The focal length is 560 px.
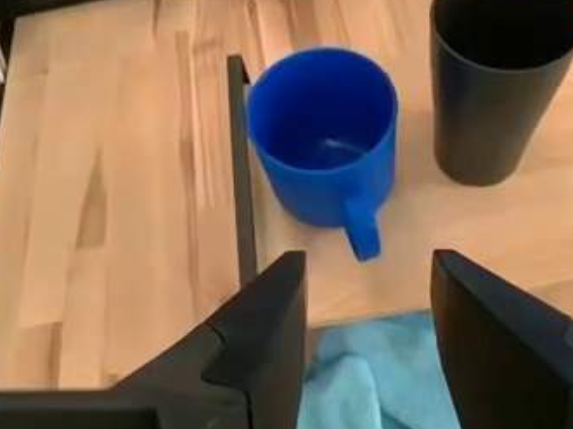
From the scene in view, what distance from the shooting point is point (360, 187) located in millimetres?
314

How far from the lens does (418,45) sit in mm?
618

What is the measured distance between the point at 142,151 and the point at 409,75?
32.0cm

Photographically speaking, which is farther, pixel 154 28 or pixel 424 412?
pixel 154 28

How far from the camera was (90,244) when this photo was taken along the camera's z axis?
0.580 m

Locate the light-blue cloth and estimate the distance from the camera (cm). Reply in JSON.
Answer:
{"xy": [354, 383], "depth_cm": 43.0}

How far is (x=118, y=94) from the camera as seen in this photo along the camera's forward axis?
26.11 inches

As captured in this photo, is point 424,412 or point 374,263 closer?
point 374,263

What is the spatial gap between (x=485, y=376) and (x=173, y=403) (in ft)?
0.186

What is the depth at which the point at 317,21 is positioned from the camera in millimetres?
660

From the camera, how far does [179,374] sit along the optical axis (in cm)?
6.2

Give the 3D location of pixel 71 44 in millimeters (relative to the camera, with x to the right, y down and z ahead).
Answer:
(-270, -217, 715)

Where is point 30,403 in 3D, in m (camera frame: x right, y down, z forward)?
(-0.016, 0.012, 0.037)

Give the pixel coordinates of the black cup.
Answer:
(502, 63)

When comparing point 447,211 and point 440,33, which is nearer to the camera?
point 440,33

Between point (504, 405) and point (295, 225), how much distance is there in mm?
312

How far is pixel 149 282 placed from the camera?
1.808 feet

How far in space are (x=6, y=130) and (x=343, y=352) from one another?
47.9 centimetres

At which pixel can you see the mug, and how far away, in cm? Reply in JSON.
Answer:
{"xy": [321, 134], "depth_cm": 38.4}

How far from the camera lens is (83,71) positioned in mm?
690
